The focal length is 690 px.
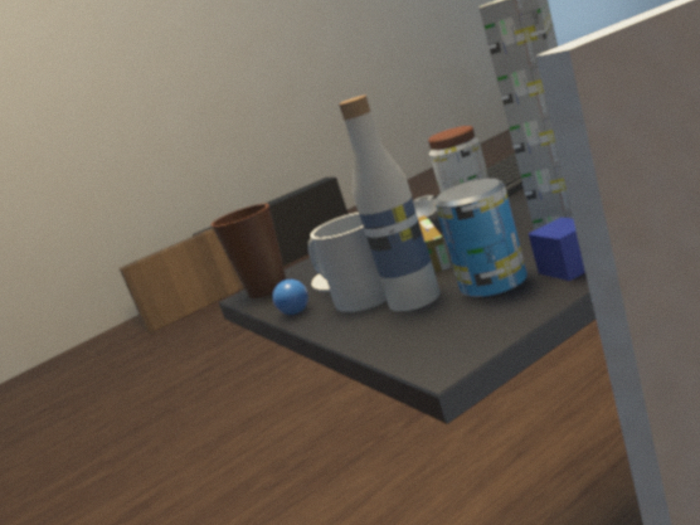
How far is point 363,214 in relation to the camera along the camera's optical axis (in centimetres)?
72.7

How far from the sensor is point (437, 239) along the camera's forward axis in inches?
32.17

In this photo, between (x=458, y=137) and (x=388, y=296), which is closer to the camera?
(x=388, y=296)

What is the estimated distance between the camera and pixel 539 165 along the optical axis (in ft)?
2.53

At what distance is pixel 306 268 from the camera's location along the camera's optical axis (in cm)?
101.6

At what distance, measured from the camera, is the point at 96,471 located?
225.0 centimetres

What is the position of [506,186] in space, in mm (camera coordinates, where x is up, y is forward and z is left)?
(116, 1038, -240)

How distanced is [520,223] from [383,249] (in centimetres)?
26.0

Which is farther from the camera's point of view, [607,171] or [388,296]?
[388,296]

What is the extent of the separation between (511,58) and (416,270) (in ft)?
0.83

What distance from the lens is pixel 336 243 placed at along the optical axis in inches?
30.26

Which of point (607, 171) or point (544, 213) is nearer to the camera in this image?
point (607, 171)

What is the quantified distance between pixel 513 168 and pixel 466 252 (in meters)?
0.47

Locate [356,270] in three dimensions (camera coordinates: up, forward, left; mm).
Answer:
(-8, 777, -8)

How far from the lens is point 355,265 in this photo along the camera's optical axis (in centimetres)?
77.5

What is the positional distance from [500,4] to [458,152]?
0.701ft

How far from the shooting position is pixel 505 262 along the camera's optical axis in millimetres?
695
